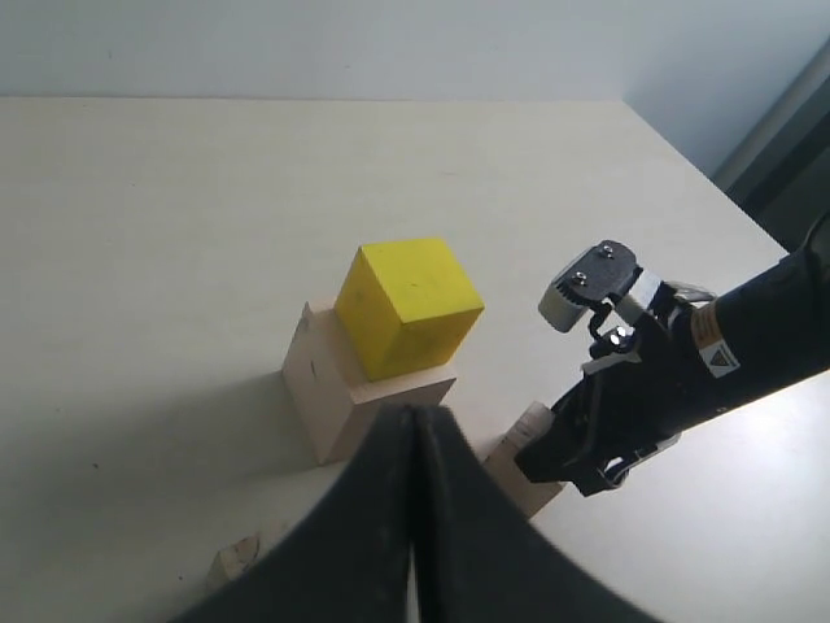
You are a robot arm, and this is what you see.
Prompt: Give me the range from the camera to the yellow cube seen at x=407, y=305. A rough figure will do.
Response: Approximately 0.35 m

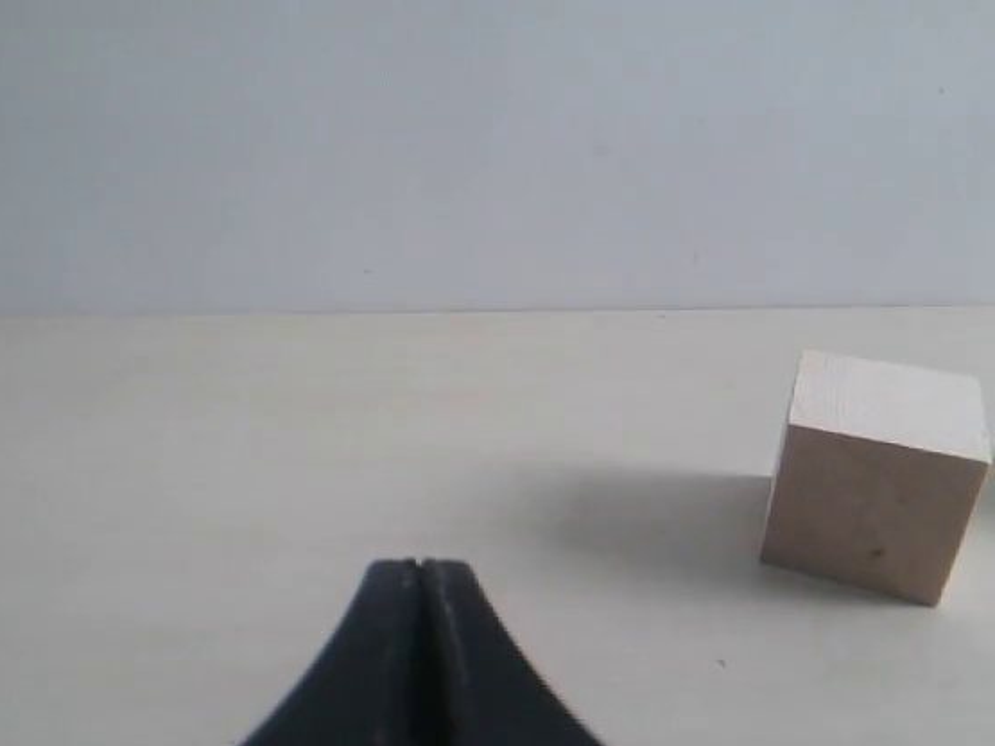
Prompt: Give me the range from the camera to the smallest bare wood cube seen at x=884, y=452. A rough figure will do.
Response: Approximately 0.38 m

